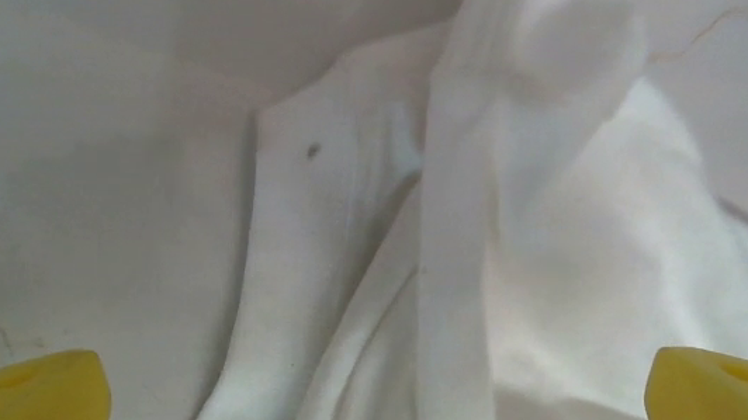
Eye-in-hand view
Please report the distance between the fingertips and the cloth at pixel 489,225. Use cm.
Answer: 5.8cm
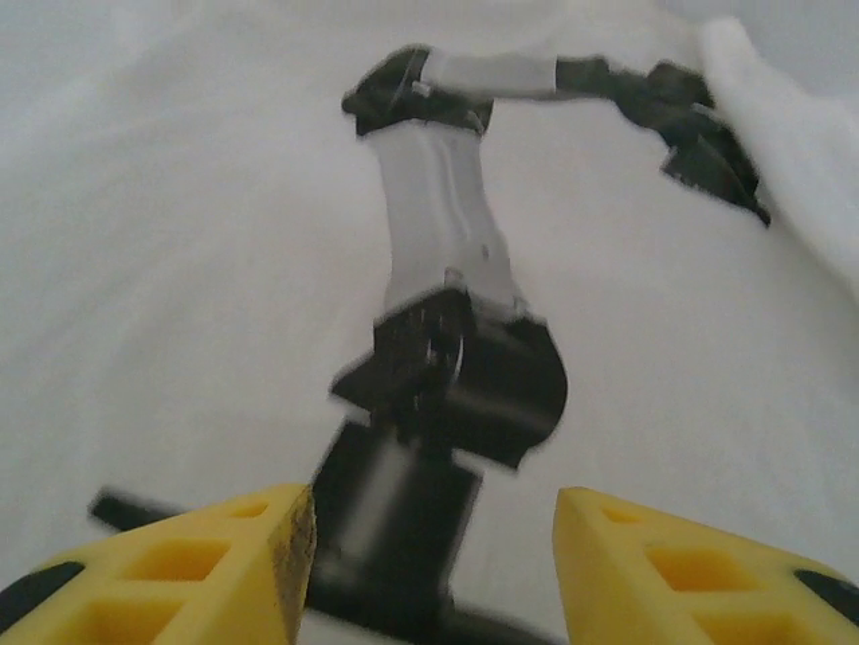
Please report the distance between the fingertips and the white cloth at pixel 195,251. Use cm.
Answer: 11.0cm
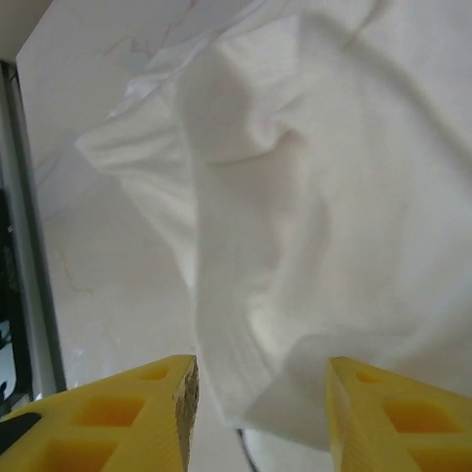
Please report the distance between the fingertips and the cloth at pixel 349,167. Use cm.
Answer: 8.6cm
